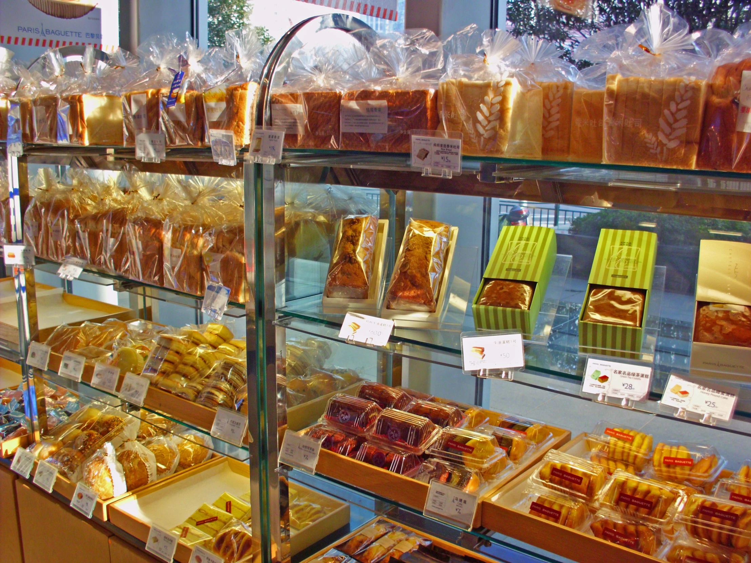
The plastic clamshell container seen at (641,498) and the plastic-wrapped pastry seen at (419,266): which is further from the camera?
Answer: The plastic-wrapped pastry lies farther out.
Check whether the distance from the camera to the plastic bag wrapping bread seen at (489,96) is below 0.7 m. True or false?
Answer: False
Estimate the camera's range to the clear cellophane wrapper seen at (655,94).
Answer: Maybe 1.21 m.
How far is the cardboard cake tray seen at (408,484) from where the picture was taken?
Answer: 1.50 m or so.
